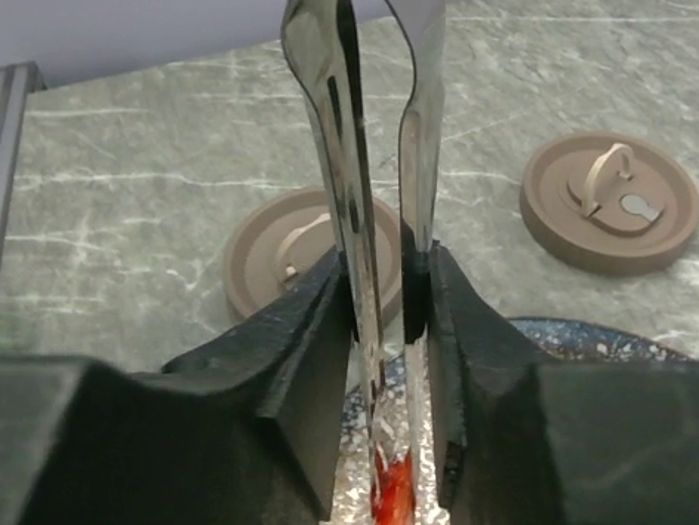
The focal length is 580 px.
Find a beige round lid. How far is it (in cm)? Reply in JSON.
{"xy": [610, 205], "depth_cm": 38.1}
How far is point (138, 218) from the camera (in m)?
0.406
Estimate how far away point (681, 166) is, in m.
0.429
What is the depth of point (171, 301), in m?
0.358
